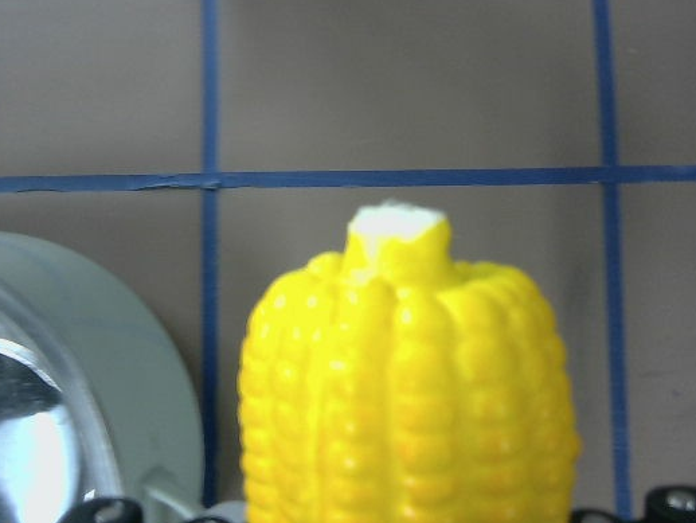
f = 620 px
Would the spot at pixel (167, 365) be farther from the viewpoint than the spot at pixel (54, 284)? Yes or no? yes
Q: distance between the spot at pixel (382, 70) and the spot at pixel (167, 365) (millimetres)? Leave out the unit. 213
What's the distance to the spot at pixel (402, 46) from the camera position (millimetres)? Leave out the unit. 378
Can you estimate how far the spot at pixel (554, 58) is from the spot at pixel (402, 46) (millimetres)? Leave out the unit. 92
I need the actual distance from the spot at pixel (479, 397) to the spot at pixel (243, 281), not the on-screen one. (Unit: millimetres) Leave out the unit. 287
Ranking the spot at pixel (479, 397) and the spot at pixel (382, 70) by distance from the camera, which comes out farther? spot at pixel (382, 70)
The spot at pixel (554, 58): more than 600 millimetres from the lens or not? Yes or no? no
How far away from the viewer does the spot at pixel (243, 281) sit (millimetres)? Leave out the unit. 378
